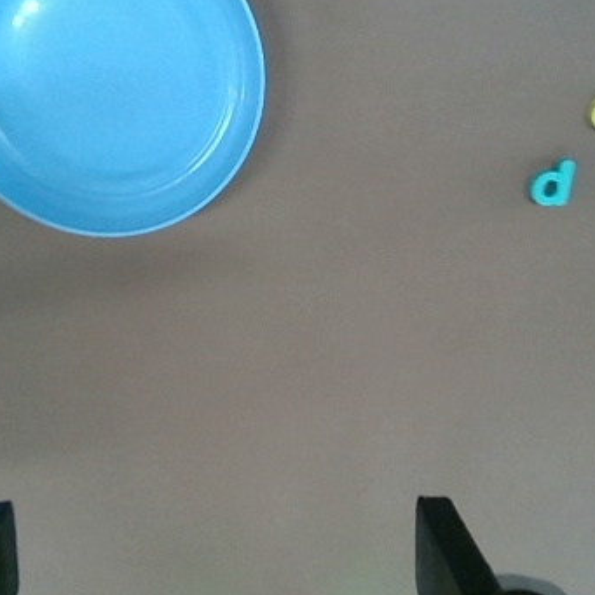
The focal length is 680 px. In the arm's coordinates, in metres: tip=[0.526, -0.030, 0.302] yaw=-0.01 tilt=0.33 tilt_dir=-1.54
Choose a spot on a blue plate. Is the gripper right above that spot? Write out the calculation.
Blue plate: pixel (95, 56)
Spot straight below the gripper: (236, 169)
Error right in the image: about -0.085 m
Error up in the image: about 0.069 m
Image right, in the arm's axes = (cos(yaw), sin(yaw)) = (cos(-0.01), sin(-0.01)) = (1.000, -0.010)
Image up, in the arm's axes = (-sin(yaw), cos(yaw)) = (0.010, 1.000)
Move = error right * image right + error up * image up = -0.085 * (1.000, -0.010) + 0.069 * (0.010, 1.000) = (-0.084, 0.070) m
Target = tip + move = (0.526, -0.030) + (-0.084, 0.070) = (0.442, 0.040) m
Distance to move = sqrt((-0.084)^2 + 0.070^2) = 0.109 m
Lined up (within 0.02 m)? 0.109 >= 0.02, so no
